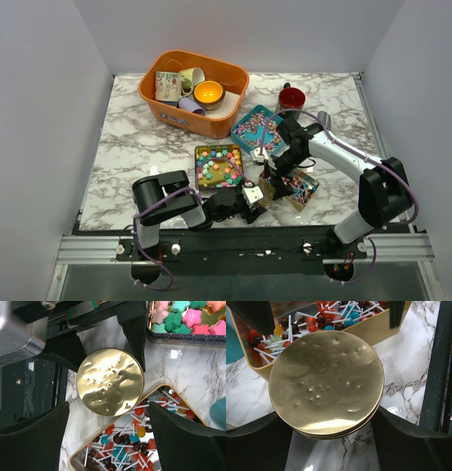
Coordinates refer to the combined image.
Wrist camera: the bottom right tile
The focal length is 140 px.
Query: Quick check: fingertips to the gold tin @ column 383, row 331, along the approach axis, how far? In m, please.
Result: 0.082 meters
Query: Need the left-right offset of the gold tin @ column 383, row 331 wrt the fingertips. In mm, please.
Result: right: 60 millimeters
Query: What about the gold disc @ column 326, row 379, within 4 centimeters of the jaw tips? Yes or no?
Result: no
